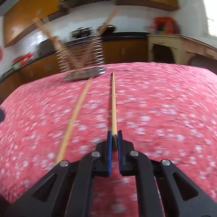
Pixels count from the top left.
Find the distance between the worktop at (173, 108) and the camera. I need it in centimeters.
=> 15.9 centimeters
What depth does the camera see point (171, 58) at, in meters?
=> 1.144 meters
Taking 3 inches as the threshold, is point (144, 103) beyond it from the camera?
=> yes
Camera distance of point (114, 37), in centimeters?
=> 113.4 centimeters
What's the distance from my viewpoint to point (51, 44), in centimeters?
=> 149.2 centimeters
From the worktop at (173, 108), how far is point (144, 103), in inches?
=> 2.2 inches
